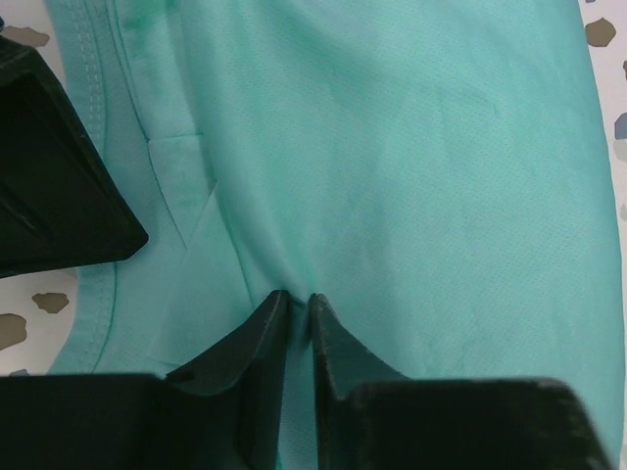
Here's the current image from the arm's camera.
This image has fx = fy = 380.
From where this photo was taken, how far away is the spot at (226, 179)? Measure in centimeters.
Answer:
Around 14.4 centimeters.
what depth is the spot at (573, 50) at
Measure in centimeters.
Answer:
It's 15.1 centimeters away.
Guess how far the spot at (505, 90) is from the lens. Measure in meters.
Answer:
Somewhere near 0.145 meters.
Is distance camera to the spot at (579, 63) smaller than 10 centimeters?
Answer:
No
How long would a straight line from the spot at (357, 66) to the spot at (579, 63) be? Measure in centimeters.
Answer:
Around 9.1 centimeters, point to point.
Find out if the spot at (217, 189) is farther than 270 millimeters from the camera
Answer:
No
